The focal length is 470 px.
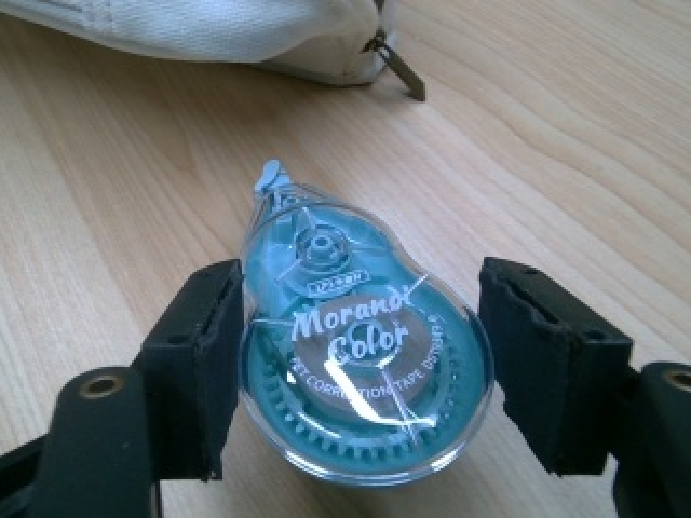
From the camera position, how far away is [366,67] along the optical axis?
0.178 meters

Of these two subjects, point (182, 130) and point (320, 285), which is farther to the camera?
point (182, 130)

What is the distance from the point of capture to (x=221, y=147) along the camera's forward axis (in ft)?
0.555

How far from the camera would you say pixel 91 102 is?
179mm

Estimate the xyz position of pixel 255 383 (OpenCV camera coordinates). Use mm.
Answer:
(-16, 23, 85)

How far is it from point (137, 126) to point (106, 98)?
0.022 metres

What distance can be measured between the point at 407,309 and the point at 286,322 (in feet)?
0.073

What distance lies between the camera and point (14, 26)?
20.1 centimetres

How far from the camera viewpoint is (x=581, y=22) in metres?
0.211

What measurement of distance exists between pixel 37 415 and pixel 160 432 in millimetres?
78

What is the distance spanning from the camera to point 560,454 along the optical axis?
75mm

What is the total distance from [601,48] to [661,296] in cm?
11.6

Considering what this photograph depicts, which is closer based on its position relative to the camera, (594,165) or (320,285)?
(320,285)

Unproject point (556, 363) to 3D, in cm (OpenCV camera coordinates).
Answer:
(3.2, 1.6, 7.4)

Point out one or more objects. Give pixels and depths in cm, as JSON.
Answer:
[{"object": "correction tape", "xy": [361, 367], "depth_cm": 8.2}]

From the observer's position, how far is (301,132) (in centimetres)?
17.4

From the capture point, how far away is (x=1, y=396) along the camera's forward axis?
122 mm

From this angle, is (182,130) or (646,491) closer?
(646,491)
